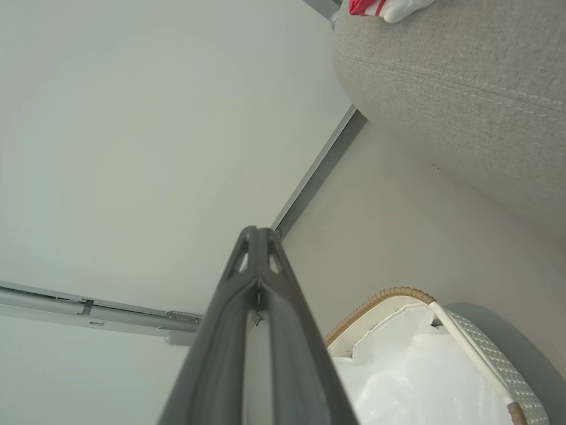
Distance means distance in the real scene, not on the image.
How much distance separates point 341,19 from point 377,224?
1.395 feet

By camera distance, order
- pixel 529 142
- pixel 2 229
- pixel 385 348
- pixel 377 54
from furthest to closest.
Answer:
pixel 2 229
pixel 385 348
pixel 377 54
pixel 529 142

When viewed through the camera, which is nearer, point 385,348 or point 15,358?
point 385,348

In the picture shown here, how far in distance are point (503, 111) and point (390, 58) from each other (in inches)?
5.12

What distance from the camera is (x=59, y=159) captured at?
2.067 ft

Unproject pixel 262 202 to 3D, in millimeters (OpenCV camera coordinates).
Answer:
(-61, -31, 858)

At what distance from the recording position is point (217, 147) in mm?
734

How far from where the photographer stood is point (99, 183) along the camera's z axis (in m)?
0.69

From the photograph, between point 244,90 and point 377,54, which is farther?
point 244,90

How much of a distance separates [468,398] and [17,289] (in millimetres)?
1136

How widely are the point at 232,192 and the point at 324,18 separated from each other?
0.45m

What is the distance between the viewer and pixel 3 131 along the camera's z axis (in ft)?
1.84

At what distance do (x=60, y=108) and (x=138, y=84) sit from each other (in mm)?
179

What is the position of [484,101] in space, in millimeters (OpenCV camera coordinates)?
(132, -72, 206)

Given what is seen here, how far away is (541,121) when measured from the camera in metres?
0.17

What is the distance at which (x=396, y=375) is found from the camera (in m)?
0.46

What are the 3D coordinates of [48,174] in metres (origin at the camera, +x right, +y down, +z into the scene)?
(-0.567, -0.096, 0.638)

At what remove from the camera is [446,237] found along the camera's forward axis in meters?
0.55

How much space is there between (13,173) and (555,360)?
1047 millimetres

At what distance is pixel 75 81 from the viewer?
567 millimetres

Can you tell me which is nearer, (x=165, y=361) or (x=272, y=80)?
(x=272, y=80)

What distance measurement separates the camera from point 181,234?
0.84 m

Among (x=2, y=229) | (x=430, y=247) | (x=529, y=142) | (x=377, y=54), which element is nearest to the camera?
(x=529, y=142)
